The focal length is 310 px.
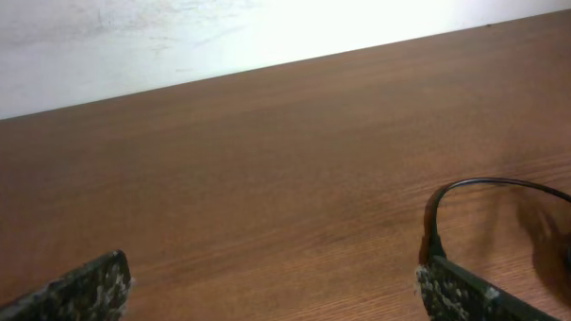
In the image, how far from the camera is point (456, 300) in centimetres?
8.0

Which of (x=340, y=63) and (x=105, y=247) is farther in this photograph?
(x=340, y=63)

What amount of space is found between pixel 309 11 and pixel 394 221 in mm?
432

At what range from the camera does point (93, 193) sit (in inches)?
15.25

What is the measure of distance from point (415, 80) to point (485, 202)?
273 millimetres

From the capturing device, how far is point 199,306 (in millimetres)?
268

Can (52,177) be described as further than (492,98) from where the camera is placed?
No

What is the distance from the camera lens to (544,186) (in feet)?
1.084

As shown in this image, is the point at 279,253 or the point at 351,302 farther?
the point at 279,253

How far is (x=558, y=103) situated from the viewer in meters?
0.445

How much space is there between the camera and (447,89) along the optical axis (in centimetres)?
50.0

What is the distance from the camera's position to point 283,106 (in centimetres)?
50.2

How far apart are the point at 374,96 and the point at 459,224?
25.7 cm

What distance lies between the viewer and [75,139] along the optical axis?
0.485m

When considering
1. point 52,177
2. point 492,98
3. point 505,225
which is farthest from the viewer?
point 492,98

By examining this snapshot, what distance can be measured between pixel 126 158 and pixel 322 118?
11.48 inches

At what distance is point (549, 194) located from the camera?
325 millimetres

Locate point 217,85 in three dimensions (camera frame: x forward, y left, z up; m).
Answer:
(0.580, 0.129, 0.142)

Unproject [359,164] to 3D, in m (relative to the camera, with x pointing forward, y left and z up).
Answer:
(0.385, -0.092, -0.005)

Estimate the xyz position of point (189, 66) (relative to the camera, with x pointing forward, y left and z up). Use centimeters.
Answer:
(58.3, 18.4, 17.9)

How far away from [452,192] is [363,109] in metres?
0.190

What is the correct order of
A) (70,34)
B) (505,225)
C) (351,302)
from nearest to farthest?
(351,302) < (505,225) < (70,34)

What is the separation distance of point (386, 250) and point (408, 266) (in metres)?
0.023
